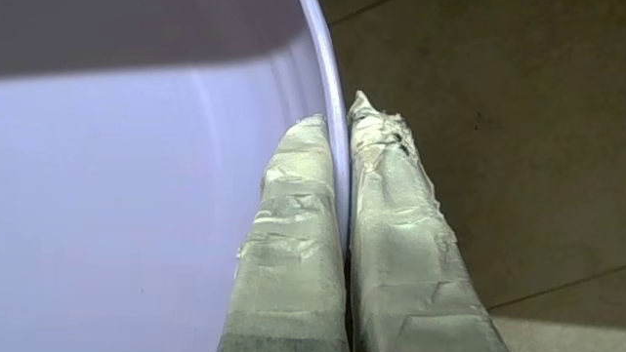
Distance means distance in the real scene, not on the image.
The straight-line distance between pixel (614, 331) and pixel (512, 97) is 0.244 m.
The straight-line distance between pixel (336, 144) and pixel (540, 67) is 0.559 m.
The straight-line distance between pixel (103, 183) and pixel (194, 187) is 0.029 m.
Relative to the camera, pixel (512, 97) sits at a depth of 0.634 m.
